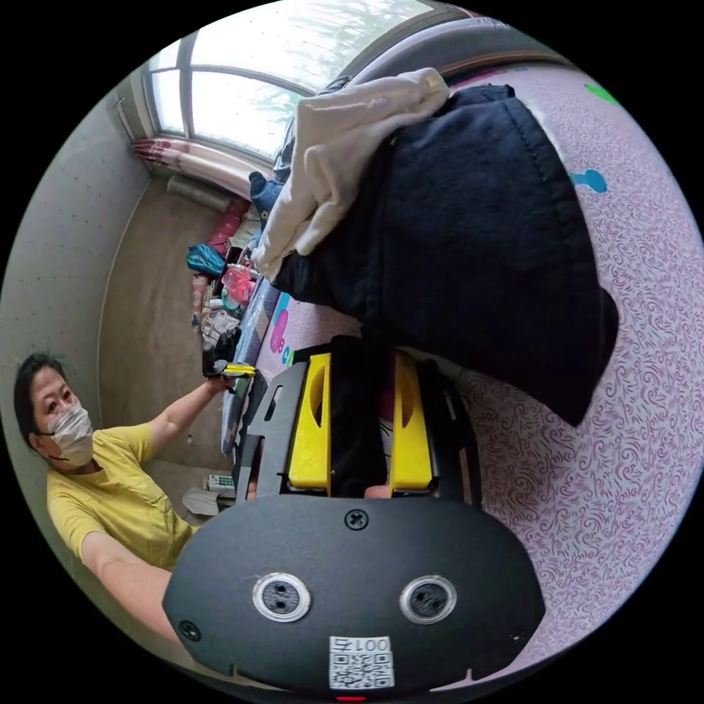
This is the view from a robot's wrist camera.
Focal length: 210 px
Q1. How much distance separates the camera from the point at (195, 362), in cm?
A1. Approx. 229 centimetres

Q2. Order the point at (321, 453) and the point at (216, 459) by distance to the camera: which is closest?
A2. The point at (321, 453)

Q3. From the camera's point of view, which is nearer: the point at (194, 219) or the point at (195, 465)?
A3. The point at (194, 219)

Q4. Camera distance of the point at (226, 462), in cm?
A4. Approx. 284 centimetres

Q5. How far off is the point at (477, 421) from whoever took this picture, in cm?
A5. Approx. 12 centimetres

Q6. Measure how far the point at (194, 219) and the point at (216, 459) are from each other. Measure in cm.
A6. Approx. 352 centimetres

Q7. How far is the point at (195, 362) to the point at (321, 453), in cm?
A7. Approx. 304 centimetres

Q8. Measure the straight-line distance from the point at (477, 421) to the point at (226, 462). Measure in cm.
A8. Approx. 387 centimetres

